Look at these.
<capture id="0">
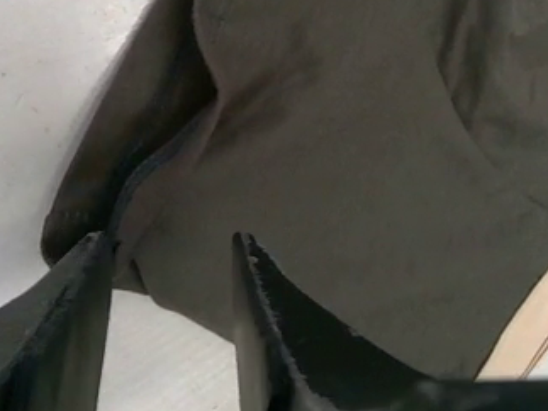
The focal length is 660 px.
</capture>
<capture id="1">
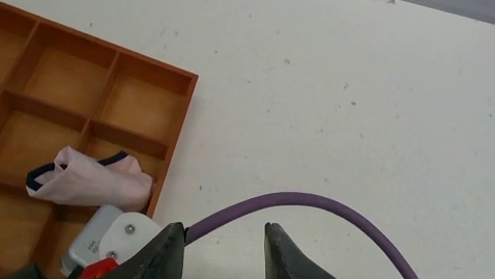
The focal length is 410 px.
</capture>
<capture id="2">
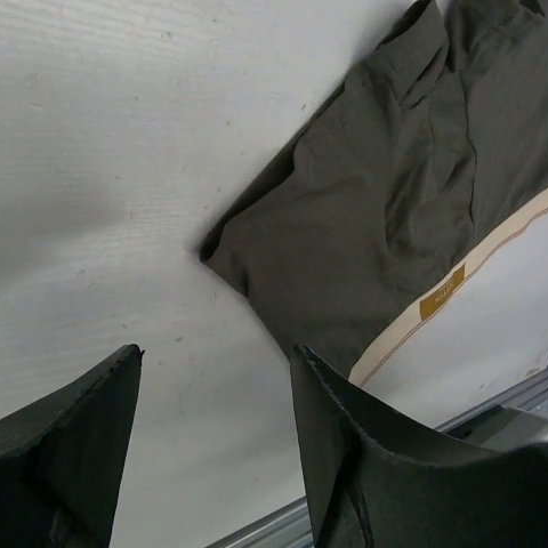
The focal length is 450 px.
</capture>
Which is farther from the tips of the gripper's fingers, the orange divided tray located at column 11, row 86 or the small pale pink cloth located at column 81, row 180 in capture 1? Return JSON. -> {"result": "orange divided tray"}
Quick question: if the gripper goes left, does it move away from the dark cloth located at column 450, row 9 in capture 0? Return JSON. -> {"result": true}
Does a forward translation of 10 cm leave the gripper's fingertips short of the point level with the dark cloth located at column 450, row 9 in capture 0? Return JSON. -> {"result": false}
